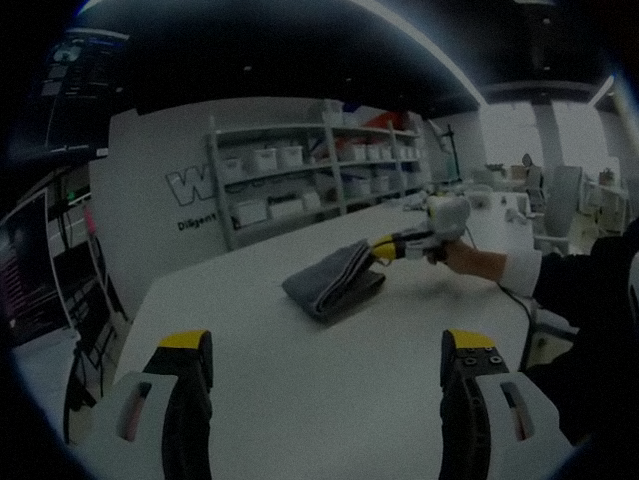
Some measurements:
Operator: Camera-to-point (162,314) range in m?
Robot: 0.47 metres.
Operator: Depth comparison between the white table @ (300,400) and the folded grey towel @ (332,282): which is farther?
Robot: The folded grey towel.
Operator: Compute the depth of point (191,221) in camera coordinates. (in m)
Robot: 2.28 metres.
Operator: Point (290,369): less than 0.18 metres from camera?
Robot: No.
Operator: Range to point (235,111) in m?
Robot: 2.42 metres.
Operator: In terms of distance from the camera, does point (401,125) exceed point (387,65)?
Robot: Yes.
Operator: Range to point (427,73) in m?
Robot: 2.56 metres.
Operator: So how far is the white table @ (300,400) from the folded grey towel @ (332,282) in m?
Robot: 0.22 metres.
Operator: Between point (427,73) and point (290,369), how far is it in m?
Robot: 4.35 metres.
